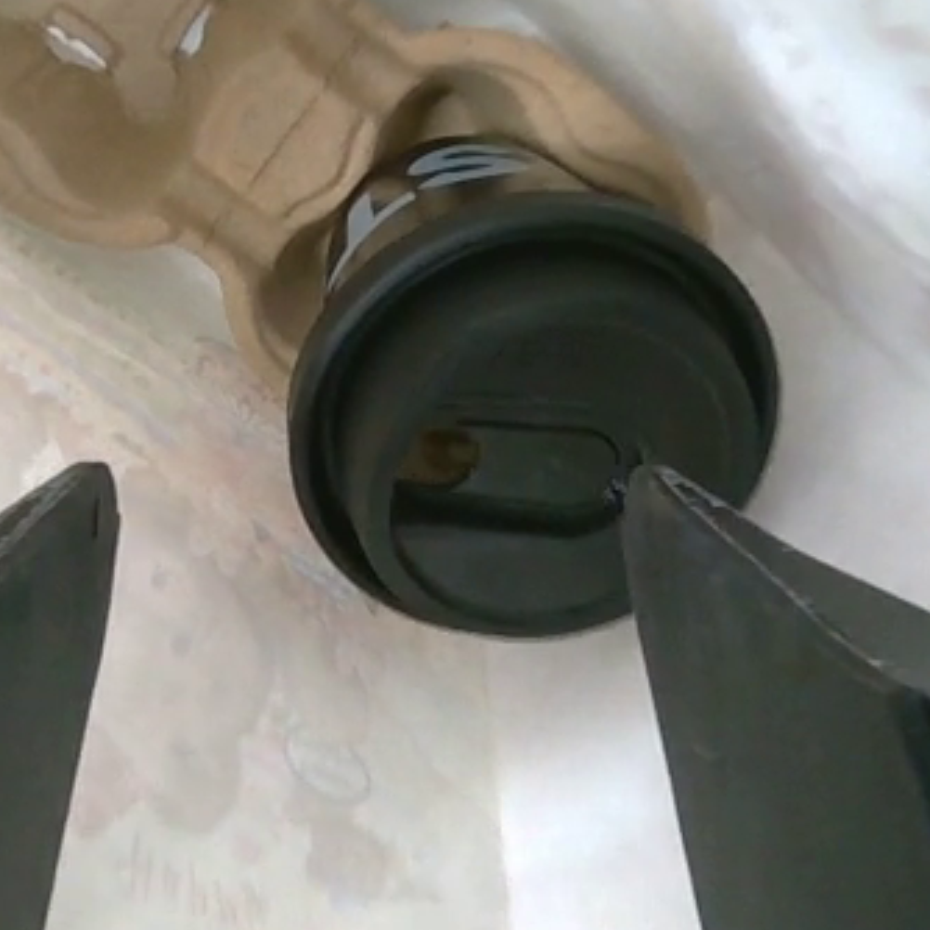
In which direction, leftward or rightward from the camera, would a sideways sweep of the coffee cup bring it into contact with the moulded cup carrier?
leftward
Is a rightward sweep from the image centre the one that risks meeting the moulded cup carrier?
no
